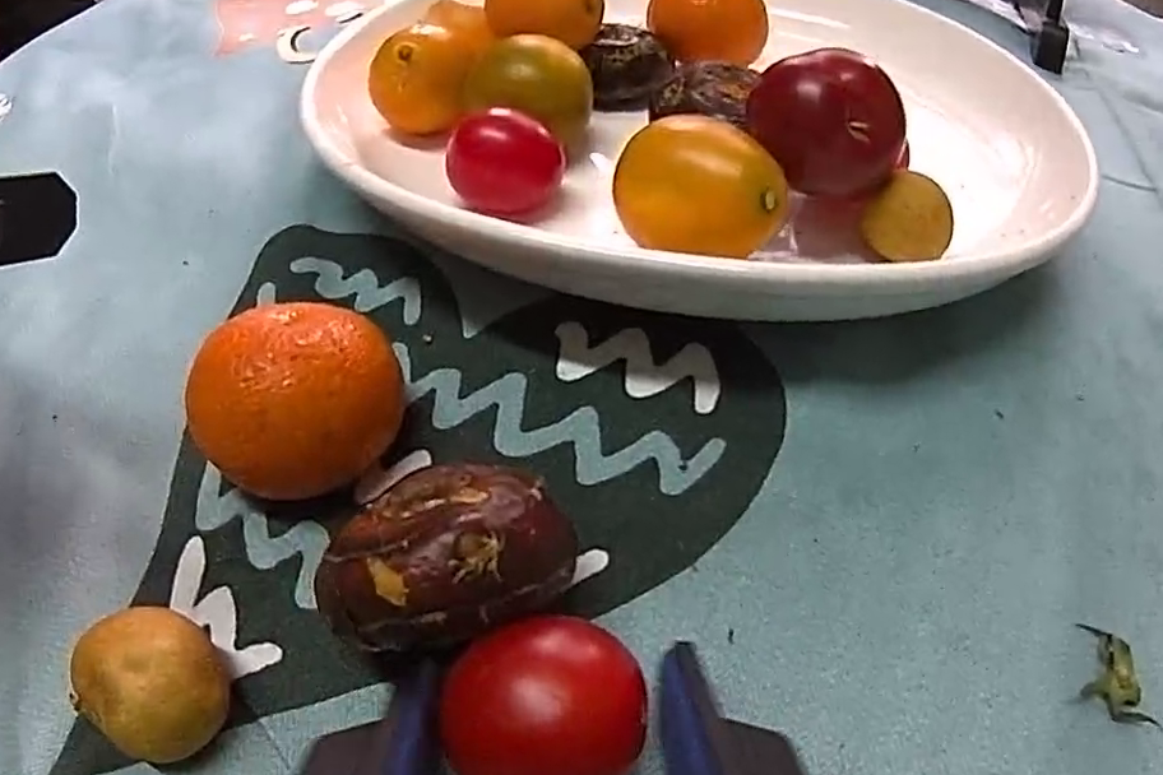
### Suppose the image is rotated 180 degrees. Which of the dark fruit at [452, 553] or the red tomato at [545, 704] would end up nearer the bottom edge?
the dark fruit

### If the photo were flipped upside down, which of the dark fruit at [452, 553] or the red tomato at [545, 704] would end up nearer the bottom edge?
the dark fruit

